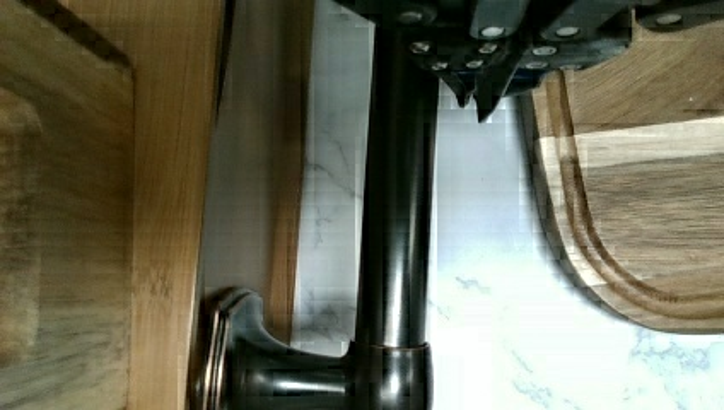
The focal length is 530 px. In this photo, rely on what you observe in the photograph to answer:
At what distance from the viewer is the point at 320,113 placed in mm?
227

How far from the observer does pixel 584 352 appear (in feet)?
0.719

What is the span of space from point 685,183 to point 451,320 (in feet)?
0.360

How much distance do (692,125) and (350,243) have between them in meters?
0.149

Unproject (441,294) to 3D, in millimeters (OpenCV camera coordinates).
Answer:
(30, 41, 224)

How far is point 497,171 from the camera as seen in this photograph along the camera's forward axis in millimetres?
225

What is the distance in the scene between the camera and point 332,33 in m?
0.229

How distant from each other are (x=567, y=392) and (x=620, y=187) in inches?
3.41

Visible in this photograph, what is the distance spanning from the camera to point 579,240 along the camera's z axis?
21.3 centimetres

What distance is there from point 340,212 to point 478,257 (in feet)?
0.202

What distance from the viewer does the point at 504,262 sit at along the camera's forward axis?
0.732ft

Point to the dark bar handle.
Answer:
[397, 212]

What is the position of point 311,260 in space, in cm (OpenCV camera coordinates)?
(-2.5, 2.6, 22.3)

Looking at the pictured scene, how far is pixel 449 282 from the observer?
0.224m

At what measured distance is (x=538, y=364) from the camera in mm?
220
